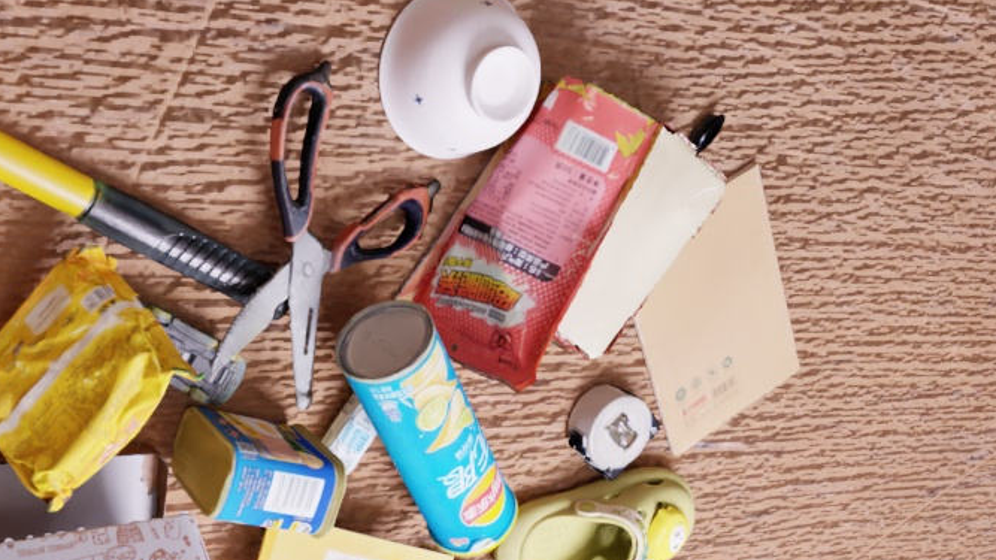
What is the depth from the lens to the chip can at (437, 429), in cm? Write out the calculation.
Edge pixels: (368, 306), (489, 551)
Real size parallel to the image plane ≈ 19.2 cm
Apparent size = √((489 − 368)² + (551 − 306)²) = 273 px
Focal length ≈ 1370 px
Depth = focal length × real size / apparent size = 1370 × 19.2 / 273 = 96.4 cm
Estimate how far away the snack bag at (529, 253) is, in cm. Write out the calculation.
Edge pixels: (593, 84), (453, 359)
Real size parallel to the image plane ≈ 21.1 cm
Apparent size = √((593 − 453)² + (359 − 84)²) = 309 px
Depth = focal length × real size / apparent size = 1370 × 21.1 / 309 = 93.6 cm
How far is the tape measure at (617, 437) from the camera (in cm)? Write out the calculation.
Edge pixels: (580, 395), (638, 456)
Real size parallel to the image plane ≈ 6.8 cm
Apparent size = √((638 − 580)² + (456 − 395)²) = 84 px
Depth = focal length × real size / apparent size = 1370 × 6.8 / 84 = 110.9 cm
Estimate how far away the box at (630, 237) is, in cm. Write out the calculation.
Edge pixels: (720, 114), (586, 356)
Real size parallel to the image plane ≈ 20.1 cm
Apparent size = √((720 − 586)² + (356 − 114)²) = 277 px
Depth = focal length × real size / apparent size = 1370 × 20.1 / 277 = 99.4 cm
